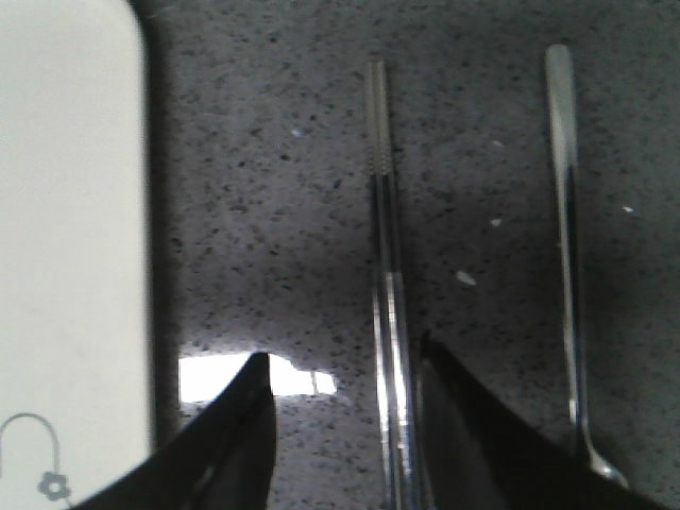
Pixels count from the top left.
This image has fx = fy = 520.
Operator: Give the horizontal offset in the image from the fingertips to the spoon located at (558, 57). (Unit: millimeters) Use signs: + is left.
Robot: -74
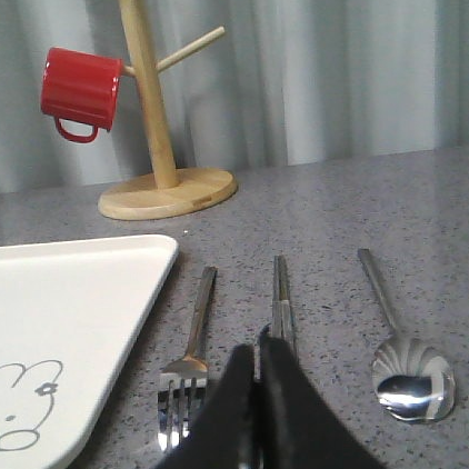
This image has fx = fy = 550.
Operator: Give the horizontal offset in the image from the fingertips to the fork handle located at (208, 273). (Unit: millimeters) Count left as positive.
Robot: +36
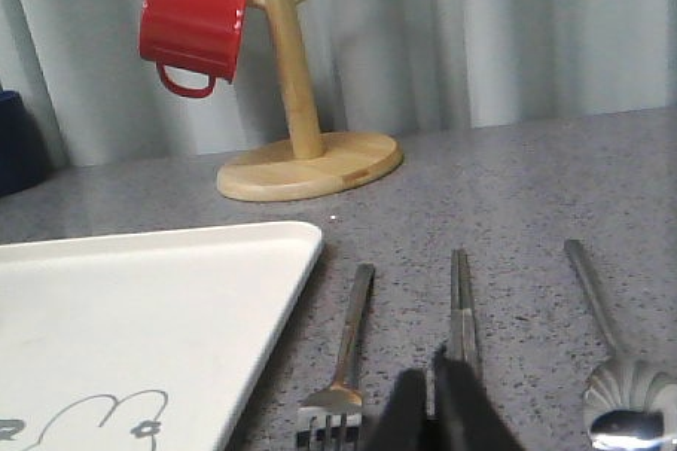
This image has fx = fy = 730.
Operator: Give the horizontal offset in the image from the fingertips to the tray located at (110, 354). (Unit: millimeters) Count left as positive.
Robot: +152
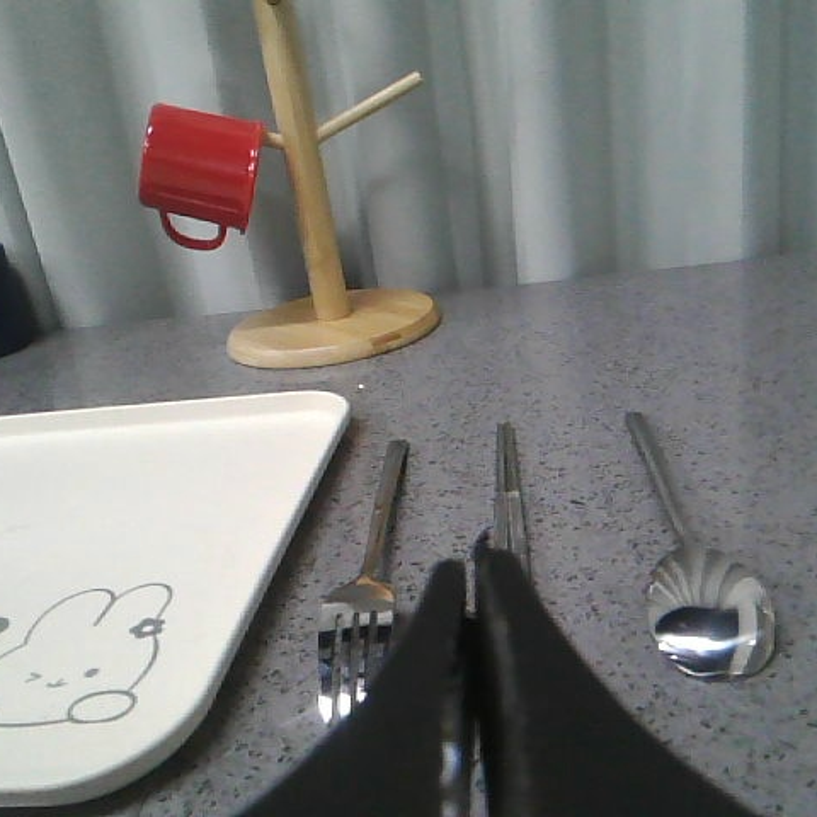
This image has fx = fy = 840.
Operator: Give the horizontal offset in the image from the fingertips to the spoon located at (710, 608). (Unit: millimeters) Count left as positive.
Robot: -71
